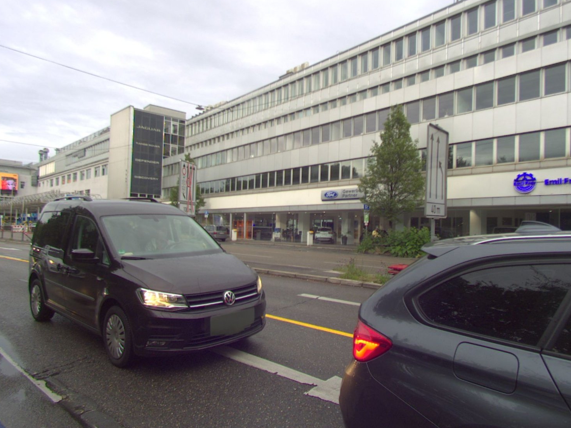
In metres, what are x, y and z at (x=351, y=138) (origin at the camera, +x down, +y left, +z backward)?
(-6.03, -5.45, -32.07)

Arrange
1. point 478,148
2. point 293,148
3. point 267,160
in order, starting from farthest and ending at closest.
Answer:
point 267,160
point 293,148
point 478,148

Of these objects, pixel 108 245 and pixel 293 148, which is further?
pixel 293 148

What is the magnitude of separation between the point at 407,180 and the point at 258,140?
68.9 ft

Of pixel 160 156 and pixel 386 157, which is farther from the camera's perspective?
pixel 160 156

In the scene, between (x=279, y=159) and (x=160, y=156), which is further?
(x=160, y=156)

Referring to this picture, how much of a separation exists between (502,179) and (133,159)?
5128 centimetres

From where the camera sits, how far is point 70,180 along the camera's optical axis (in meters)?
79.3

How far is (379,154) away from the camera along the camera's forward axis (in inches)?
1018

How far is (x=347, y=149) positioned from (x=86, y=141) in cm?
6035

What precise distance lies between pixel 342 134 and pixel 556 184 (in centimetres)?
1654

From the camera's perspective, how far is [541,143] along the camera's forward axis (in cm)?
2669

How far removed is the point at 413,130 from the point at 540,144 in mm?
7747

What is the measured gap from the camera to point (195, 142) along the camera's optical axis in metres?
61.7

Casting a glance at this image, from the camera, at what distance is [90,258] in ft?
13.9

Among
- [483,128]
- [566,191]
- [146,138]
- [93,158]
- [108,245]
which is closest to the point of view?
[108,245]

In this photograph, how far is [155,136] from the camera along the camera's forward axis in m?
61.1

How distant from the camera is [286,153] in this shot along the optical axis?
38.5 metres

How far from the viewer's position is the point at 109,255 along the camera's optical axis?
425 cm

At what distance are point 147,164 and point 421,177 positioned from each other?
153 ft

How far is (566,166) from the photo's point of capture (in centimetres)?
2077

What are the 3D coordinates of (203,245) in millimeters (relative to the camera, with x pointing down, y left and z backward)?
(420, 1128, -5315)

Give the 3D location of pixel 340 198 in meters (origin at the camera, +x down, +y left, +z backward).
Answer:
(-1.22, -4.56, -32.52)
